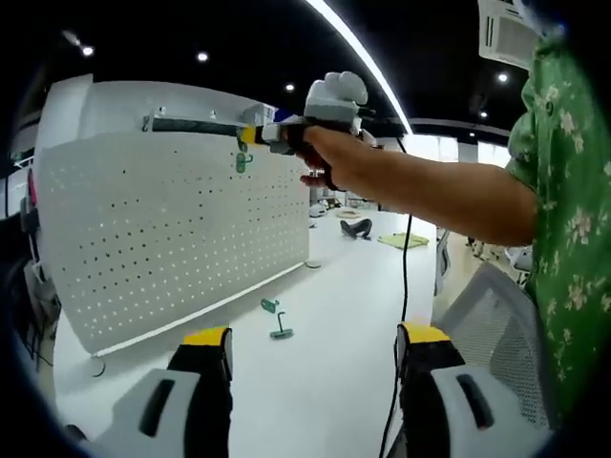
From the camera, how far is the point at column 378, row 256? Use millimetres.
Answer: 762 mm or so.
What's the range from the camera to the point at column 168, row 356? Use millimetres.
Answer: That's 236 mm.
How far off is the point at column 331, row 136 from whoever took this picture? Use millimetres.
Answer: Around 215 mm.
distance from camera to the point at column 252, row 308? Use millimetres.
Answer: 419 mm or so.
Estimate depth: the point at column 369, row 153. Use millimetres.
Answer: Around 207 mm.
Kindly provide the distance between the point at column 252, row 308 and the point at column 331, row 136. Use millimetres.
Answer: ~381 mm
the depth at the point at column 309, row 301? Use millimetres.
Answer: Close to 459 mm.
